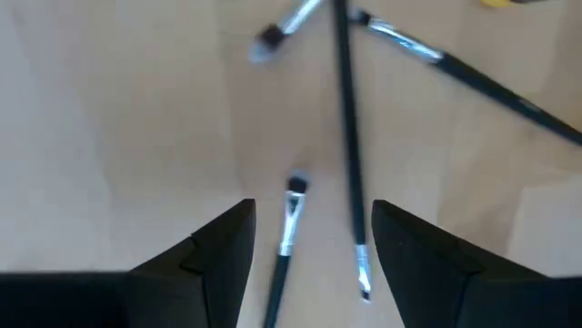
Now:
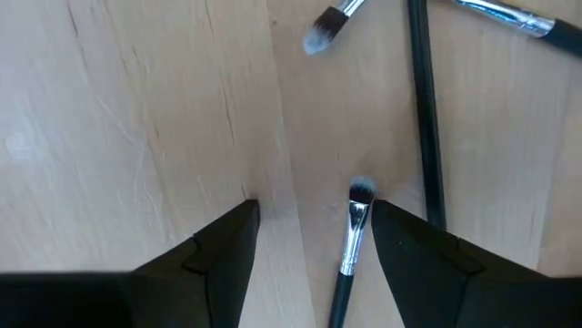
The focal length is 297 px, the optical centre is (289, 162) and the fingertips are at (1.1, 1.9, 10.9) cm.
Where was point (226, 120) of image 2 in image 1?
[172, 114]
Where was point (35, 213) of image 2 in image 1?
out of view
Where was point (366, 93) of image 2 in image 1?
[301, 98]
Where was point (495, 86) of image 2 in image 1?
[402, 98]
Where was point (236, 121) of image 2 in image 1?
[184, 115]
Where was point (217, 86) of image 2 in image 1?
[164, 82]
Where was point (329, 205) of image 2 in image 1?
[268, 193]
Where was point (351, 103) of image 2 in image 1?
[289, 105]
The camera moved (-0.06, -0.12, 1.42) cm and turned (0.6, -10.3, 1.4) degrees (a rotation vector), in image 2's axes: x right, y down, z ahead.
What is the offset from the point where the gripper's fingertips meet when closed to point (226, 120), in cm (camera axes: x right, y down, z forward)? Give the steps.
In image 1: (172, 114)
Lens distortion: small
Corrected for the turn = (172, 114) rotated by (-0.6, 10.3, -1.4) degrees = (229, 122)
Shift in x = 229 − 226 = 3 px, too small to triangulate
Estimated depth ≈ 9.3 cm
Right of the camera = (x − centre x) × depth / focal length = (226 − 289) × 9.3 / 297 = -2.0 cm
Down from the camera = (y − centre y) × depth / focal length = (120 − 162) × 9.3 / 297 = -1.3 cm
Offset = (right, down, depth) − fingertips = (-2.0, -1.3, 9.3) − (1.1, 1.9, 10.9) = (-3.1, -3.2, -1.6) cm
Would closing now pinch that exact spot? no
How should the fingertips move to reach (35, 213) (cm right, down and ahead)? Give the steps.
In image 1: out of view, so can't triangulate
Estimated depth ≈ 10.3 cm
Right of the camera = (x − centre x) × depth / focal length = (35 − 289) × 10.3 / 297 = -8.8 cm
Down from the camera = (y − centre y) × depth / focal length = (213 − 162) × 10.3 / 297 = 1.8 cm
Offset = (right, down, depth) − fingertips = (-8.8, 1.8, 10.3) − (1.1, 1.9, 10.9) = (-9.9, -0.1, -0.6) cm
Would closing now pinch that exact spot? no
